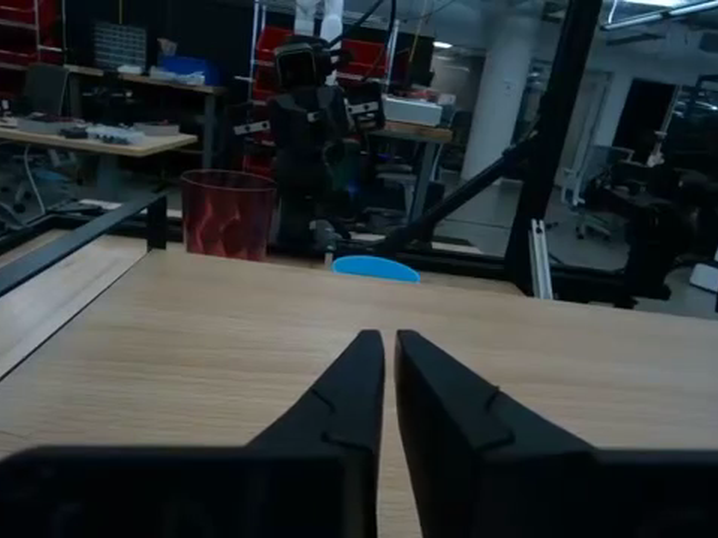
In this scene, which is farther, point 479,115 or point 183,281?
point 479,115

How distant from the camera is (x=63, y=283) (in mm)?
568

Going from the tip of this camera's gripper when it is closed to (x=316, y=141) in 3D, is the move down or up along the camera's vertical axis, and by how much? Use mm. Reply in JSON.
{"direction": "up", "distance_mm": 174}

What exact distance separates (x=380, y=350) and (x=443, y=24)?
160.45 inches

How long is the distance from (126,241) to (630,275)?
88.2 centimetres

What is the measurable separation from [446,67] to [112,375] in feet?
13.15

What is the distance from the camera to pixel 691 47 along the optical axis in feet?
12.18

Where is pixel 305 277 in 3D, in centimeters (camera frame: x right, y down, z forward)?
(-3.1, 0.5, 28.1)

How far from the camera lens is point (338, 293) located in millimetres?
266

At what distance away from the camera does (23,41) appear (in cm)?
393.0

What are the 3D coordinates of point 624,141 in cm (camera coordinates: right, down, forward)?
(214.8, -103.5, 393.6)

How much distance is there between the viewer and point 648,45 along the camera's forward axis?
3778 millimetres

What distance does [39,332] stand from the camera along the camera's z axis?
456mm

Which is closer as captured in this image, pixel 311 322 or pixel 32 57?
pixel 311 322

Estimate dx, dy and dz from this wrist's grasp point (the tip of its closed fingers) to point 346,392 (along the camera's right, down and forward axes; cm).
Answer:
(-1.0, -0.1, -3.6)

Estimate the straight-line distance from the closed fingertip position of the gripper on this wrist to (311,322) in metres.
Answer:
0.12

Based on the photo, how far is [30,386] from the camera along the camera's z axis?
0.15 meters

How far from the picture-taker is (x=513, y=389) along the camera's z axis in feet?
0.67

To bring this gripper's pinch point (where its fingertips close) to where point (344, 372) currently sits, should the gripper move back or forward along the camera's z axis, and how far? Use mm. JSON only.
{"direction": "back", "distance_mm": 27}

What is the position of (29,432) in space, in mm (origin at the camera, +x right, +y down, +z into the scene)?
(-96, 47, 137)

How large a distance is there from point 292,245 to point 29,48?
452.1 centimetres

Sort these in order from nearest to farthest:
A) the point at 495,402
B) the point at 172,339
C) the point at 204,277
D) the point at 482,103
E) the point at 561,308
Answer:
the point at 495,402 < the point at 172,339 < the point at 204,277 < the point at 561,308 < the point at 482,103

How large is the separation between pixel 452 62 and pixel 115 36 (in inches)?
116.51

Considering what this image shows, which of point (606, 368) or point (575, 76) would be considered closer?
point (606, 368)

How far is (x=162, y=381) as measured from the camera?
0.17m

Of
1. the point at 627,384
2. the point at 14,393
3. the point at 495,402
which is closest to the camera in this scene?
the point at 495,402

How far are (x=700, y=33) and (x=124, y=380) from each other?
187.68 inches
